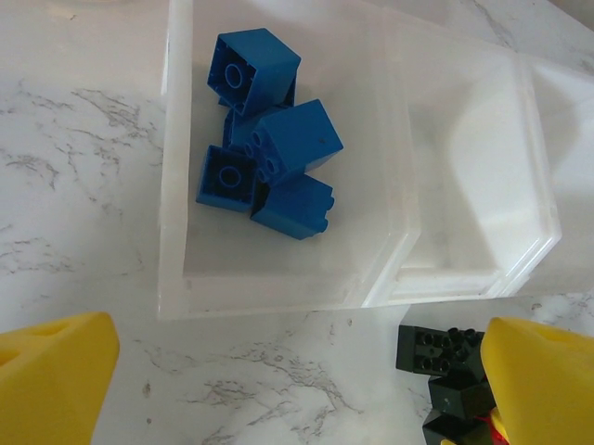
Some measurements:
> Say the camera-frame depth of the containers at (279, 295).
199 millimeters
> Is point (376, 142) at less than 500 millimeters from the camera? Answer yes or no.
yes
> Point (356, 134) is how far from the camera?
225 millimeters
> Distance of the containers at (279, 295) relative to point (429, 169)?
190 millimeters
